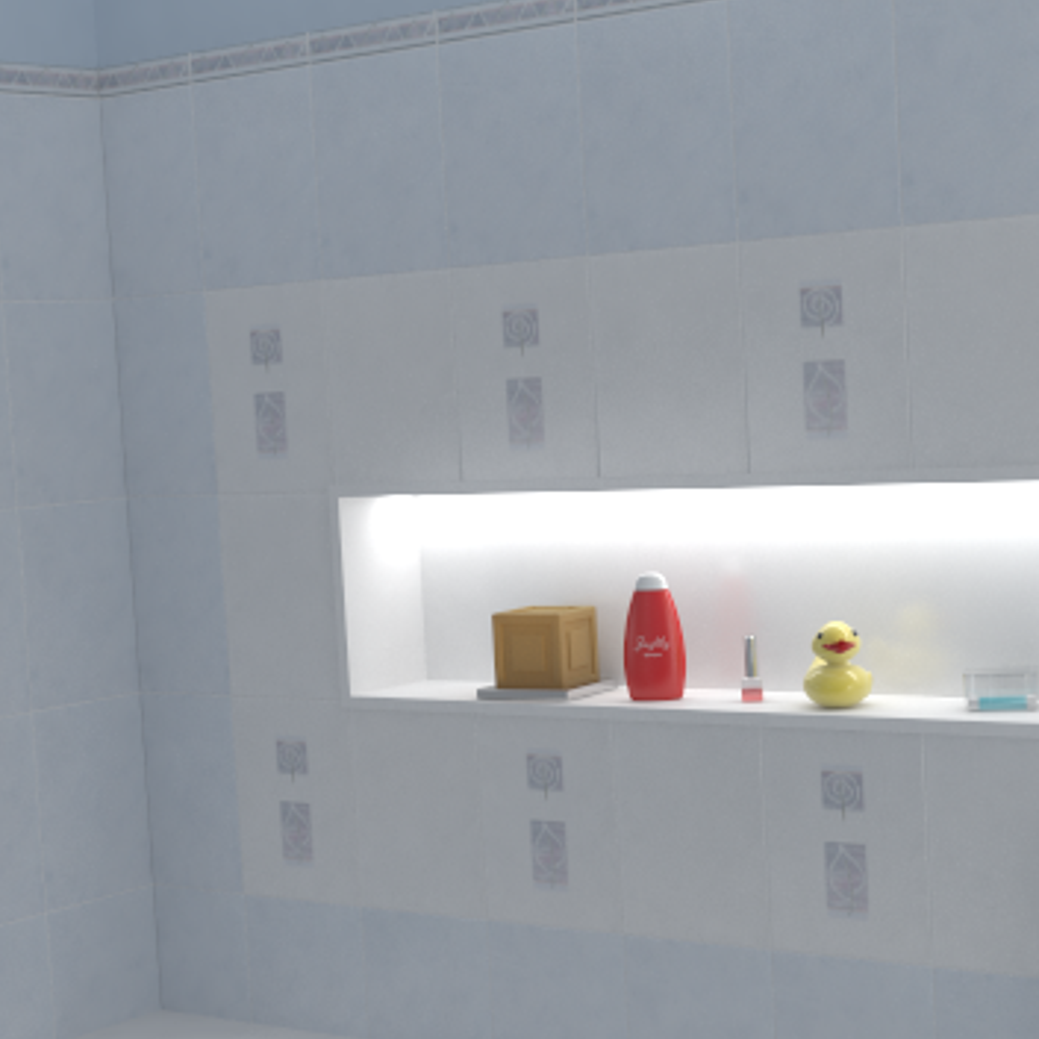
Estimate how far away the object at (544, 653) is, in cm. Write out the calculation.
Edges: (480, 693), (602, 692)
True size ~ 18.9 cm
Size in the image = sqrt((602 - 480)**2 + (693 - 692)**2) = 122 px
Focal length ~ 2610 px
Distance from the camera = focal length * true size / size in the image = 2610 * 18.9 / 122 = 404.3 cm
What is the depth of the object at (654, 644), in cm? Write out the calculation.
Edges: (655, 573), (654, 701)
True size ~ 18.9 cm
Size in the image = sqrt((655 - 654)**2 + (701 - 573)**2) = 128 px
Distance from the camera = focal length * true size / size in the image = 2610 * 18.9 / 128 = 385.4 cm
